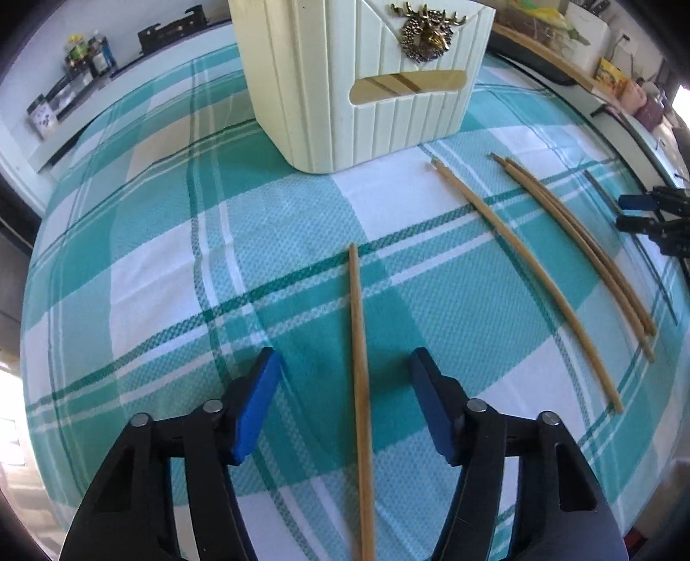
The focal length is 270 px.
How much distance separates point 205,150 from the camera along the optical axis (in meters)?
0.184

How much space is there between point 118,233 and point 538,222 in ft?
1.062

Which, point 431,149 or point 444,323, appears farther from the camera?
point 431,149

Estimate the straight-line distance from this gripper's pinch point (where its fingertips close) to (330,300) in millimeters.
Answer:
28

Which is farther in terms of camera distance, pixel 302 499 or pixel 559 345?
pixel 559 345

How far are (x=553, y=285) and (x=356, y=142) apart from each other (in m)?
0.153

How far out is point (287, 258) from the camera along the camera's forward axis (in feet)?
0.467

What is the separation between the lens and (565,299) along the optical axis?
0.407ft

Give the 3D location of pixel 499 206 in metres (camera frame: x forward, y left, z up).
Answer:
(0.157, -0.110, 0.055)

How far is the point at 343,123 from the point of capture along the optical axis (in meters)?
0.132

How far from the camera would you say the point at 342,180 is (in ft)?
0.539

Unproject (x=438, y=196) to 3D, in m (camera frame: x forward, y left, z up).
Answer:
(0.159, -0.062, 0.058)

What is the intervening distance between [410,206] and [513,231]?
7.4 cm

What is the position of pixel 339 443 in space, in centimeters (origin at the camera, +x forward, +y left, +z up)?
(10.5, 0.1, -7.1)

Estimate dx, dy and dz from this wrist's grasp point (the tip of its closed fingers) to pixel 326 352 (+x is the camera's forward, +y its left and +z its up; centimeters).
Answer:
(-0.8, 0.7, 0.3)

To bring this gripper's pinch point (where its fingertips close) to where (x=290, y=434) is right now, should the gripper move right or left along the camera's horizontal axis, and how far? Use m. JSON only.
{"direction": "left", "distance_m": 0.024}

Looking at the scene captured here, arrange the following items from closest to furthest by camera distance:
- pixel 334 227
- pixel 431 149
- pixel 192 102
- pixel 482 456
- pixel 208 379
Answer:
pixel 482 456 < pixel 208 379 < pixel 334 227 < pixel 431 149 < pixel 192 102

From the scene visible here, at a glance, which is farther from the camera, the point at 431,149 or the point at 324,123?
the point at 431,149

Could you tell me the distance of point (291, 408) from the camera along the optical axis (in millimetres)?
112

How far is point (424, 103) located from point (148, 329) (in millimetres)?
225

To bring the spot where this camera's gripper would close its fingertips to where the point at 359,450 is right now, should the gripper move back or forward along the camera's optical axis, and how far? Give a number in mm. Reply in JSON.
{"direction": "back", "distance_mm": 27}

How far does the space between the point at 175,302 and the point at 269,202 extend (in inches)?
3.32

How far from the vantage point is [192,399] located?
111 mm

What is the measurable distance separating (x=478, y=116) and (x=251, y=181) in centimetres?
23.0

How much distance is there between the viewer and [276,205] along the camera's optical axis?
15.6cm

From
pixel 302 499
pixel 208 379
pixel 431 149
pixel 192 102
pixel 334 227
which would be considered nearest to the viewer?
pixel 302 499

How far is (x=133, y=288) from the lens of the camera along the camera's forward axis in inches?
5.31
